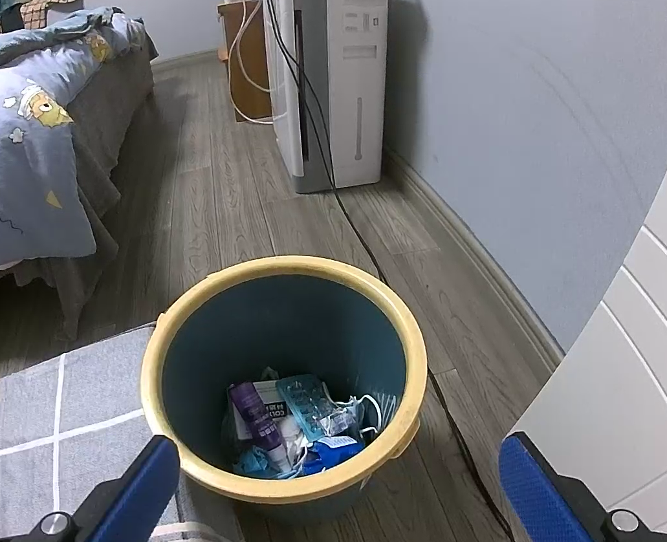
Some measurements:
- range delta the point at (50, 172) minus the point at (554, 502) (mm): 472
- Euclidean the point at (266, 519)–the point at (317, 288) (mm): 318
- the point at (266, 519) range from camera (mm): 451
- the point at (317, 288) camera depth (mm): 438
- depth offset the point at (432, 338) relative to the point at (266, 438) (mm): 241
